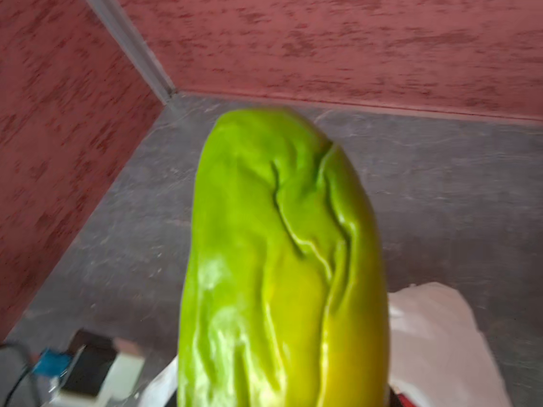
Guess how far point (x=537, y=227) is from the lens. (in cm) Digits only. 41.3
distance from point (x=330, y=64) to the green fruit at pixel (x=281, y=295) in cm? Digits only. 58.7
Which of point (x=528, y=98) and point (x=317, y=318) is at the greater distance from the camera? point (x=528, y=98)
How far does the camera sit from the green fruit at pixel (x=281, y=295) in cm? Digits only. 7.2
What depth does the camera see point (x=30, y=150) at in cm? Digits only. 65.6
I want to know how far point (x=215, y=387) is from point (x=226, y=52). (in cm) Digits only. 70.5
